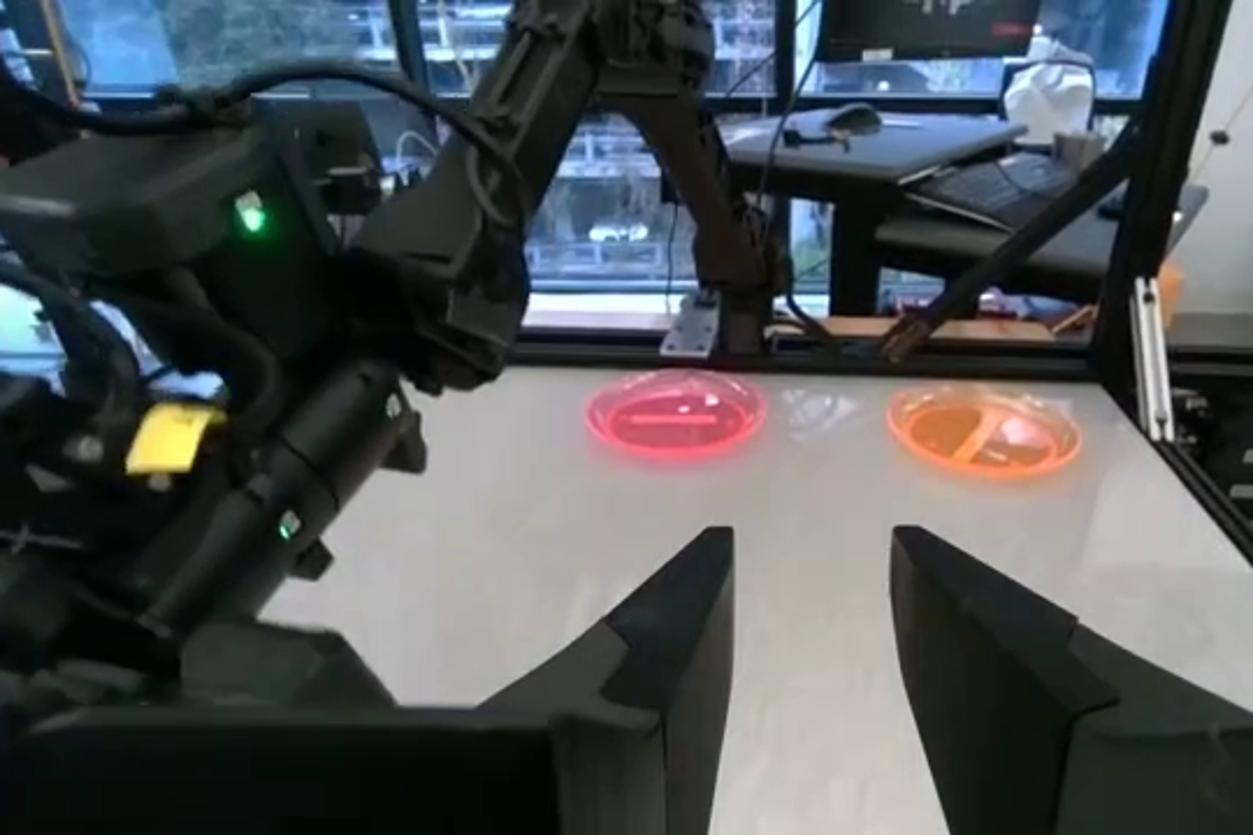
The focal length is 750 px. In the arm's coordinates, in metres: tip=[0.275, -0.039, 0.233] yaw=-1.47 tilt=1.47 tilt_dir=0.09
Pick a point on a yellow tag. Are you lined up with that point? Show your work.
Yellow tag: pixel (168, 437)
Going straight down, the gripper lands: below the picture
Gap right in the picture ≈ -0.152 m
Gap up in the picture ≈ 0.075 m
Picture right, in the arm's axes = (cos(yaw), sin(yaw)) = (cos(-1.47), sin(-1.47)) = (0.101, -0.995)
Picture up, in the arm's axes = (-sin(yaw), cos(yaw)) = (0.995, 0.101)
Move = gap right · picture right + gap up · picture up = -0.152 · (0.101, -0.995) + 0.075 · (0.995, 0.101) = (0.059, 0.159) m
Target = tip + move = (0.275, -0.039) + (0.059, 0.159) = (0.334, 0.120) m
Length of the move = √(0.059² + 0.159²) = 0.170 m
Lined up (within 0.02 m)? 0.170 ≥ 0.02, so no
